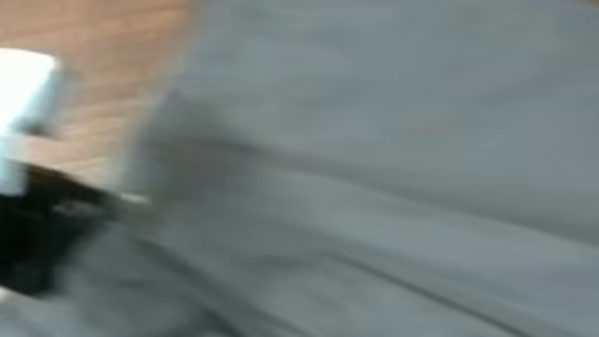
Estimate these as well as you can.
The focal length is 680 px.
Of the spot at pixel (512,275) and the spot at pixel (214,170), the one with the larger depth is the spot at pixel (214,170).
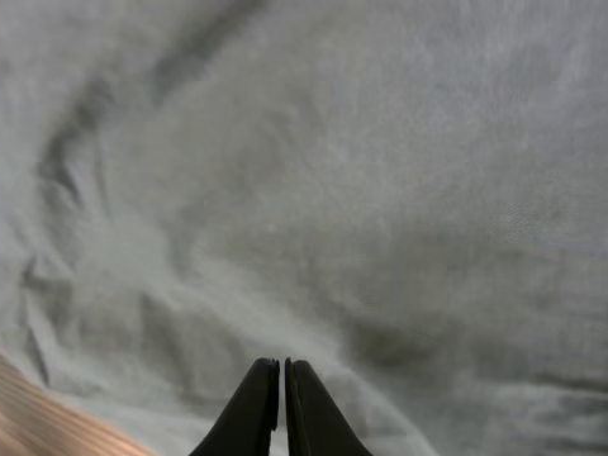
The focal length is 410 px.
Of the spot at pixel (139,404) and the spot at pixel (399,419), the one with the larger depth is the spot at pixel (139,404).
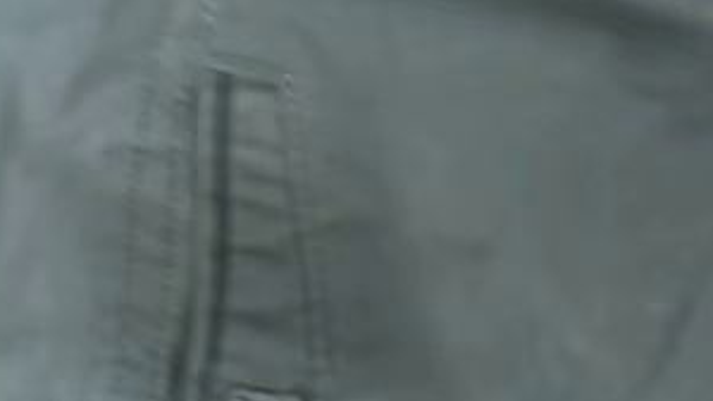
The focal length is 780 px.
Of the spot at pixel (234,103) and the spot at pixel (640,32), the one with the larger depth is the spot at pixel (640,32).
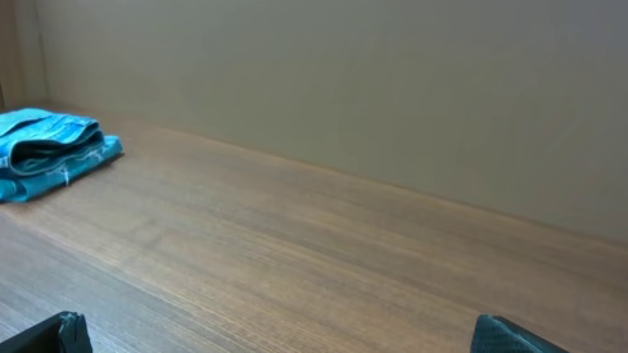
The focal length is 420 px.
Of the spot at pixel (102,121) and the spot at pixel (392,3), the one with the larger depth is the spot at pixel (102,121).
